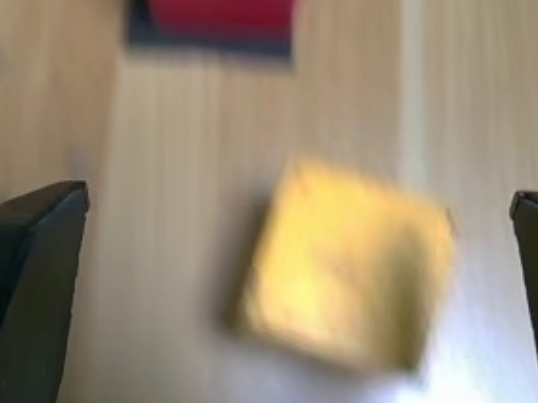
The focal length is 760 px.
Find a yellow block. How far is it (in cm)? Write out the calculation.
Pixel: (337, 265)
Opposite edges: (255, 239), (444, 298)
Span in pixels = √((444 − 255)² + (298 − 239)²) = 198 px
True span ≈ 4.2 cm
Depth = focal length × true span ÷ span in pixels = 760 × 4.2 ÷ 198 = 16.1 cm
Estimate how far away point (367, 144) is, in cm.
21.1
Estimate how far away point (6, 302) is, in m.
0.087
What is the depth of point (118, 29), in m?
0.218
